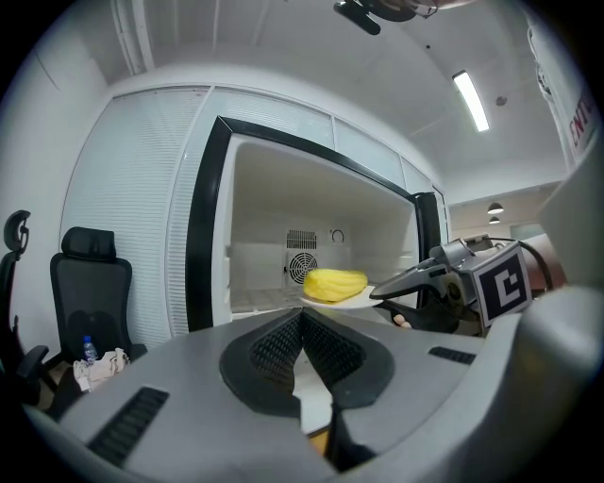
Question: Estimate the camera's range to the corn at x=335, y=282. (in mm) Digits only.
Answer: 192

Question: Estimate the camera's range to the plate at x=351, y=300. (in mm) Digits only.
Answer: 183

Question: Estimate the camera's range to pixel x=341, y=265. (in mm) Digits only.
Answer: 417

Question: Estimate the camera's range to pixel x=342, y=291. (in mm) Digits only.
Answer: 188

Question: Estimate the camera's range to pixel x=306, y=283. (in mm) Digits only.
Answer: 204

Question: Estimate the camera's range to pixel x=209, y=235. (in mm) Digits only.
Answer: 100

